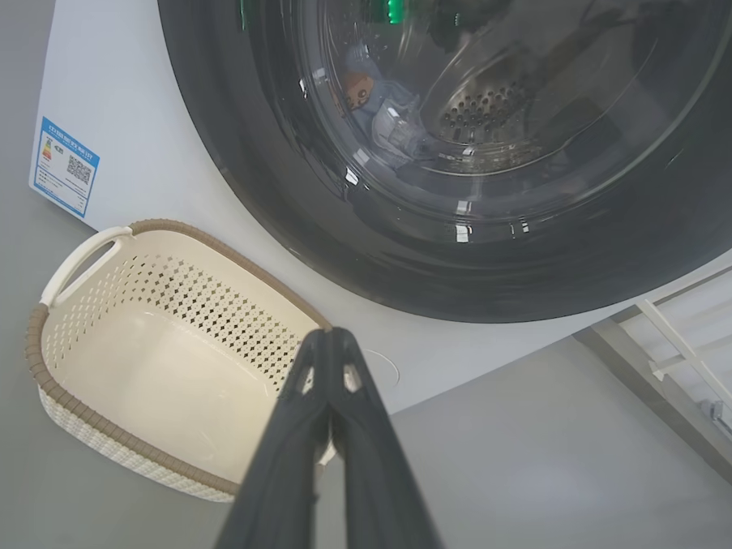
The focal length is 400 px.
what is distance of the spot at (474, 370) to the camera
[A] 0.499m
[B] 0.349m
[A] 0.499m
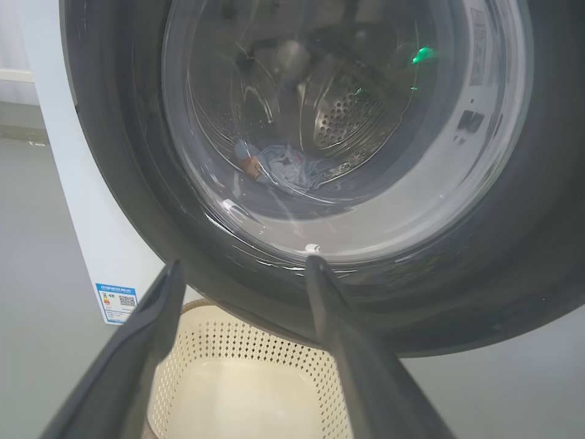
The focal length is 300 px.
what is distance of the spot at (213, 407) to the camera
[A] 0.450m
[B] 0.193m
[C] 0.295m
[A] 0.450m
